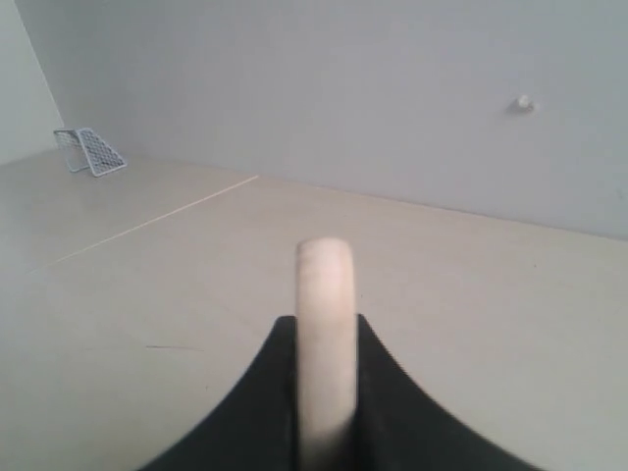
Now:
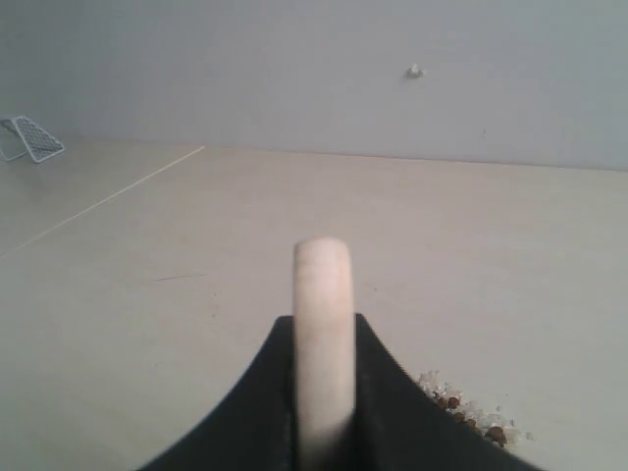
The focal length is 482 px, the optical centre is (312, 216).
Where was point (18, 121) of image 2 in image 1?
[82, 132]
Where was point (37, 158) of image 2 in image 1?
[97, 172]
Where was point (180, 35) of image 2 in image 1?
[242, 51]
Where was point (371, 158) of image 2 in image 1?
[450, 212]
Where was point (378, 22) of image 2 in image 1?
[476, 37]
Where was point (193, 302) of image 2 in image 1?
[181, 394]
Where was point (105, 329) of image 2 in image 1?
[67, 411]
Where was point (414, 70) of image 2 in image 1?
[522, 102]
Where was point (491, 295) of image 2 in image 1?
out of view
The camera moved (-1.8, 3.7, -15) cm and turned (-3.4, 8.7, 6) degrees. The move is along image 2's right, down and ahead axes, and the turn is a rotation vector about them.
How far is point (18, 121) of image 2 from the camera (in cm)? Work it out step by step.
Match in image 1: (82, 132)
Lens distortion: small
Corrected for the turn = (82, 132) rotated by (3.4, -8.7, -6) degrees = (-29, 124)
Parallax in x = -29 - 18 = -47 px
Pixels from centre = -29 - 312 = -341 px
Depth = (focal length · move right - pixels from centre · move ahead) / parallax = (482 · (-1.8) - (-341) · (-15)) / (-47) = (-867.6 - 5115) / (-47) = -5982.6 / (-47) = 127.3 cm
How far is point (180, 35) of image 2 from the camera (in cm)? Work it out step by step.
Match in image 1: (242, 51)
Lens distortion: small
Corrected for the turn = (242, 51) rotated by (3.4, -8.7, -6) degrees = (143, 24)
Parallax in x = 143 - 180 = -37 px
Pixels from centre = 143 - 312 = -169 px
Depth = (focal length · move right - pixels from centre · move ahead) / parallax = (482 · (-1.8) - (-169) · (-15)) / (-37) = (-867.6 - 2535) / (-37) = -3402.6 / (-37) = 92.0 cm
